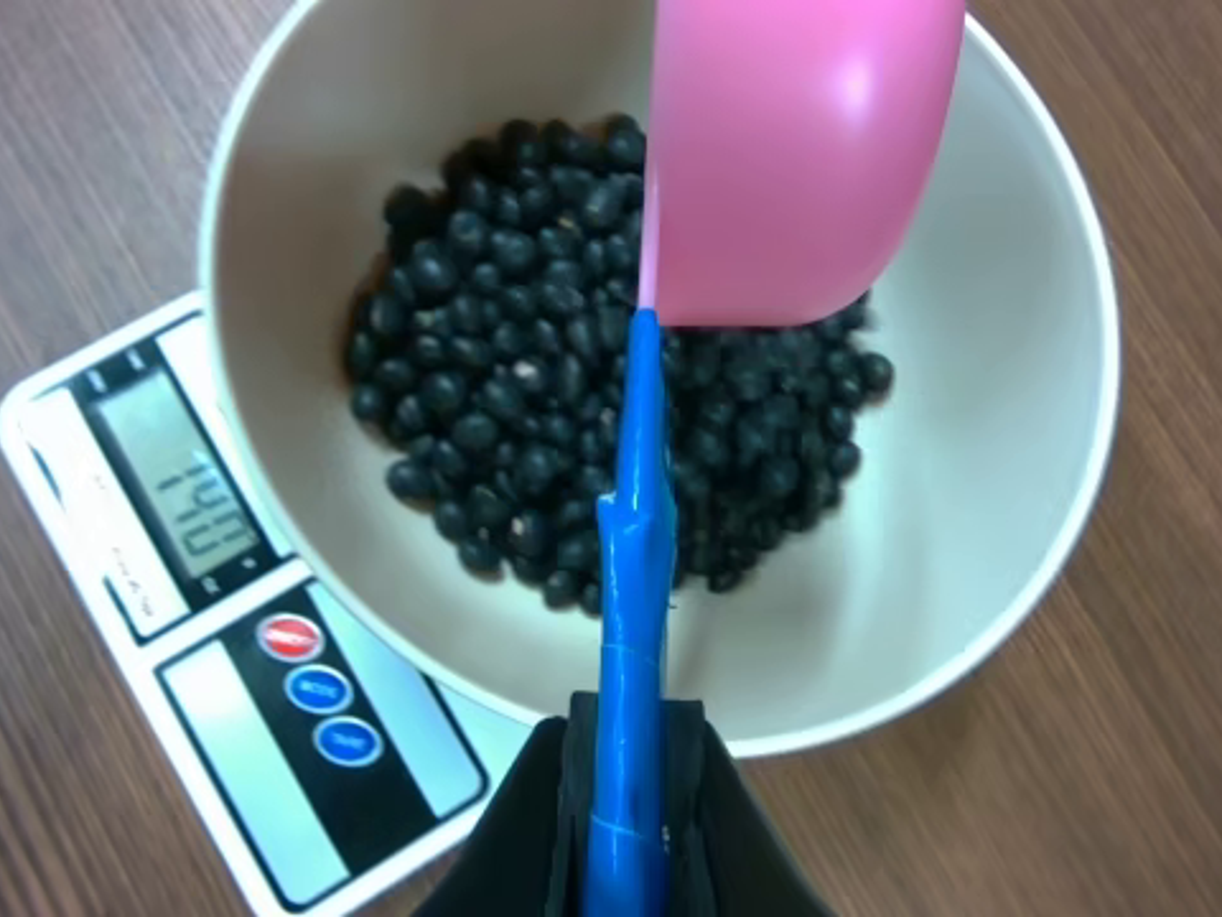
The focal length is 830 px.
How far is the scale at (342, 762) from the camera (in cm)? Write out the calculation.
Real size: about 15.2 cm
Opposite edges: (101, 340), (417, 866)
Size in the image = sqrt((417 - 101)^2 + (866 - 340)^2) = 614 px
Depth = focal length * real size / size in the image = 830 * 15.2 / 614 = 20.5 cm
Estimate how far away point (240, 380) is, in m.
0.131
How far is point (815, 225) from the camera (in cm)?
11.3
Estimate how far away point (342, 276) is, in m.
0.178
